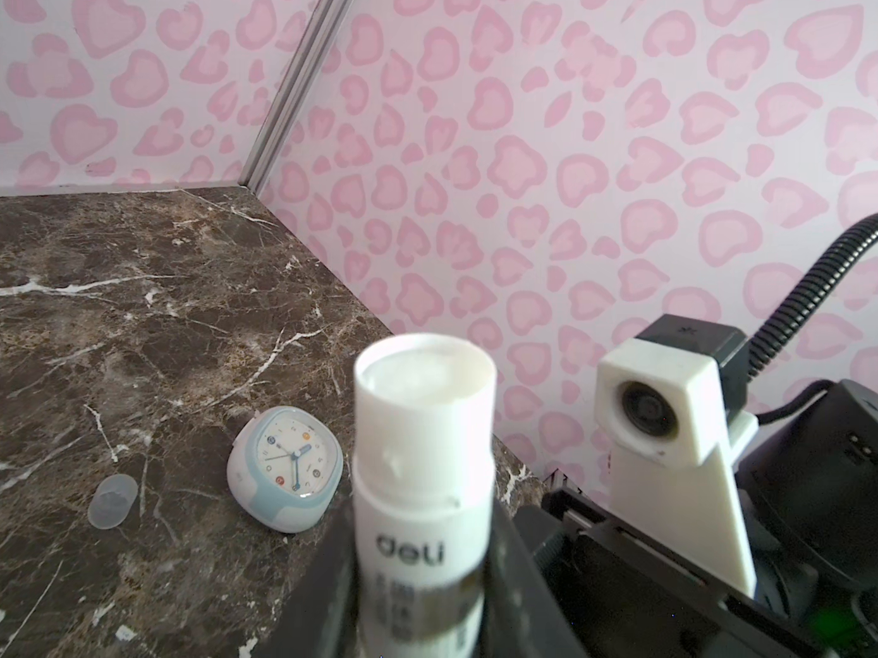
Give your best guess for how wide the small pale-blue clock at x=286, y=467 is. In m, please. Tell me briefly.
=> Around 0.097 meters across.
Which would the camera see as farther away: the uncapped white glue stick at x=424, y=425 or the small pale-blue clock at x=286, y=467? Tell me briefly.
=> the small pale-blue clock
